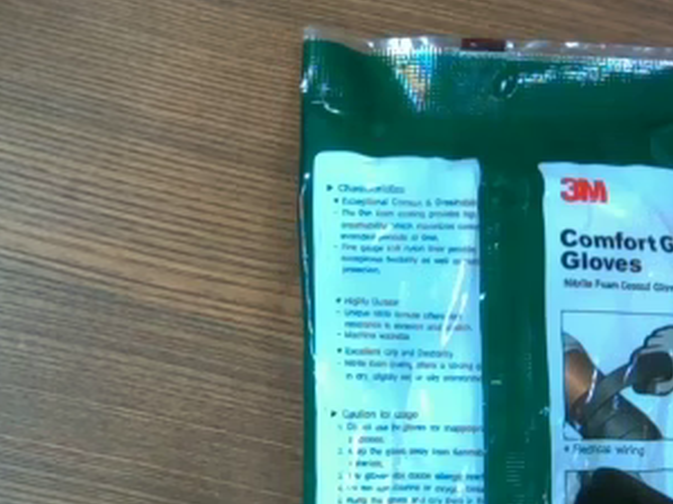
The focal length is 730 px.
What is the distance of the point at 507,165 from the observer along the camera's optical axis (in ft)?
0.814

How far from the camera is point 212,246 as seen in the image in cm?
23.3

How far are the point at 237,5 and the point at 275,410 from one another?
0.444 ft

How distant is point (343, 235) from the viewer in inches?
9.14

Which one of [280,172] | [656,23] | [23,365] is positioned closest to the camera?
[23,365]

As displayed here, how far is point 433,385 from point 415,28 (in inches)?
4.77

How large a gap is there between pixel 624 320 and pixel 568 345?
0.020m

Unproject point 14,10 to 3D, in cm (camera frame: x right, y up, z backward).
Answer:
(-10.6, 8.1, -22.8)

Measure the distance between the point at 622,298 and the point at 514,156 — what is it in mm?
55

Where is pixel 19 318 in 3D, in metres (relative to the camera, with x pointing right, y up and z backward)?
(-0.099, -0.021, -0.216)

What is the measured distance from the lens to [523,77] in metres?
0.261

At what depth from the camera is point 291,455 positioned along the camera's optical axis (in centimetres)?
23.0

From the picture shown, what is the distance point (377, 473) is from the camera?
0.723ft

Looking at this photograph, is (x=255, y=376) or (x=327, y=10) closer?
(x=255, y=376)

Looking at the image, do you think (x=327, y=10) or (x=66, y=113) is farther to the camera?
(x=327, y=10)

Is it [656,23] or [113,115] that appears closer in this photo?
[113,115]

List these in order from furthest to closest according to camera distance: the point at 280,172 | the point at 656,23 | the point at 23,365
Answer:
the point at 656,23
the point at 280,172
the point at 23,365

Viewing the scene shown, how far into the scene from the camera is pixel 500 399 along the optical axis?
0.758 ft

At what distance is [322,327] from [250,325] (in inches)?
0.95

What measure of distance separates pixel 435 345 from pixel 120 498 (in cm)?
10.7

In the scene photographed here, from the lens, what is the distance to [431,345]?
230 mm

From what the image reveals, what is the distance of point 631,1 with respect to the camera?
0.278 m

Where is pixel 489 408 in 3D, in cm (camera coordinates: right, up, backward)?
(4.4, -4.7, -23.0)
